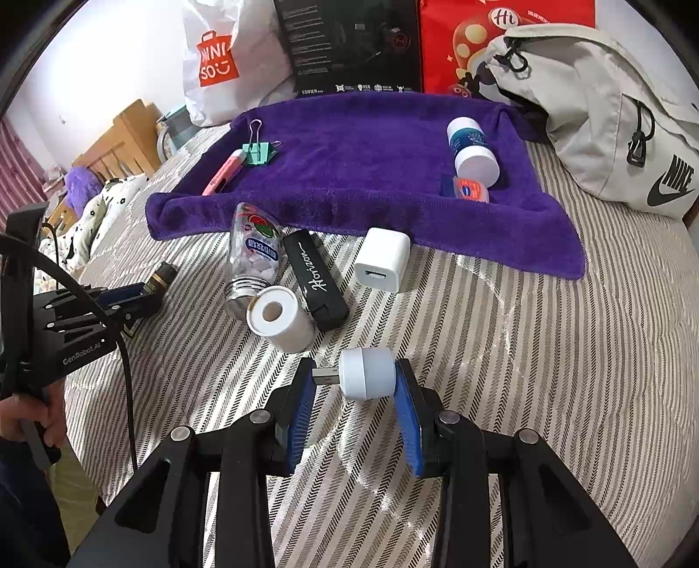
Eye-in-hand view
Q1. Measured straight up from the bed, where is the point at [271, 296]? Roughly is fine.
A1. Relative to the bed, the height of the point at [271, 296] is 28 millimetres.

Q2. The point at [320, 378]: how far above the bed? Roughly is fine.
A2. The point at [320, 378] is 34 millimetres above the bed.

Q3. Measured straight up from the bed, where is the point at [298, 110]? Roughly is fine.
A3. The point at [298, 110] is 27 millimetres above the bed.

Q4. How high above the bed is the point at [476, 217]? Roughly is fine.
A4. Relative to the bed, the height of the point at [476, 217] is 32 millimetres.

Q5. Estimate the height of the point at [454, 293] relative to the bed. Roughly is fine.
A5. The point at [454, 293] is 0 millimetres above the bed.

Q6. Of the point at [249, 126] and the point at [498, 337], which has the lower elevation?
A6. Of the point at [249, 126] and the point at [498, 337], the point at [498, 337] is lower.

